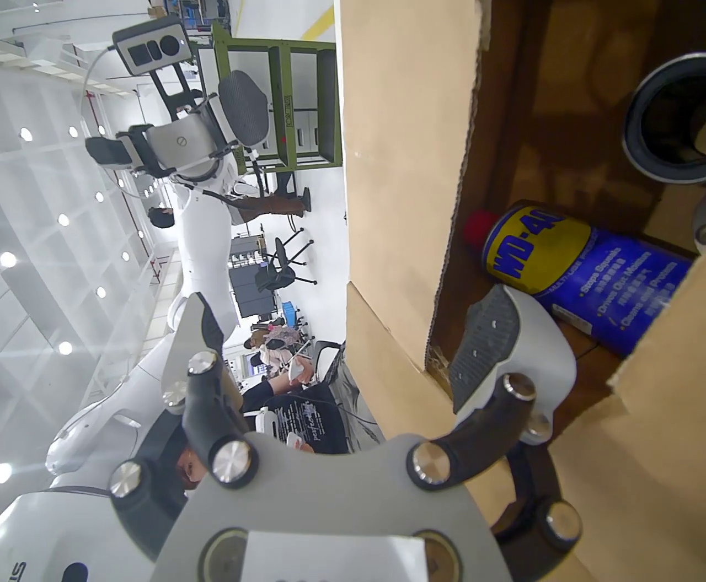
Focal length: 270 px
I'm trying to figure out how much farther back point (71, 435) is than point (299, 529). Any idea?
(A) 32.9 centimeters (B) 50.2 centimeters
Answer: A
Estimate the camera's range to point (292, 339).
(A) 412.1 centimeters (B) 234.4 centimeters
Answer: A
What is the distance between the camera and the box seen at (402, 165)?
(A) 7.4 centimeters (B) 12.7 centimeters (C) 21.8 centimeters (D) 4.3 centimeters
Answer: B
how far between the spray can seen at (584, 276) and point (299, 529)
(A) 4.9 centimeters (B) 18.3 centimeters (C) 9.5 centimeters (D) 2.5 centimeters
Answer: B
